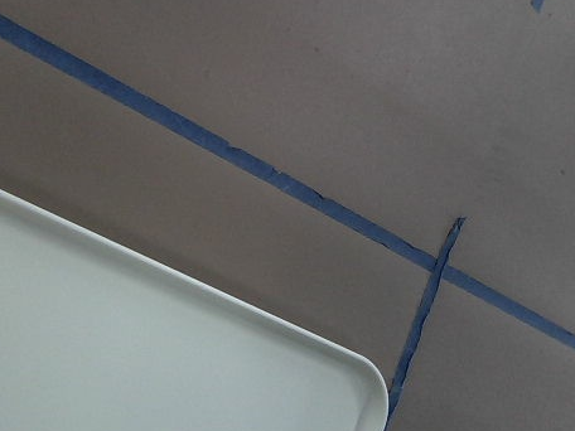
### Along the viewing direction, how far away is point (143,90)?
30.3cm.

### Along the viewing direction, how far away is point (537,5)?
43.2cm.

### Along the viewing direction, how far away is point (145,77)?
30.3cm.

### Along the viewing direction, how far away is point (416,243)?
38.6cm.

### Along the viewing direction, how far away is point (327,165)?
35.4cm.

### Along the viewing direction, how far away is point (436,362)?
39.6cm.

